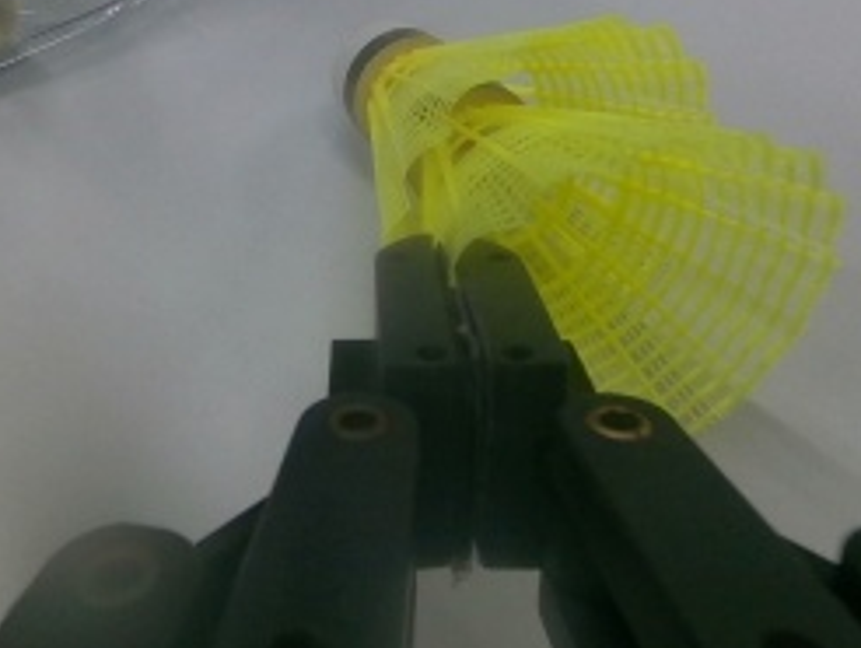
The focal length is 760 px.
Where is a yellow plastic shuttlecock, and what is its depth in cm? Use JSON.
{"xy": [558, 152], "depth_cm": 11.5}
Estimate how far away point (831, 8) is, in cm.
18.8
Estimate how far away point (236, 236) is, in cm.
17.2
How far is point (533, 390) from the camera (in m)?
0.076
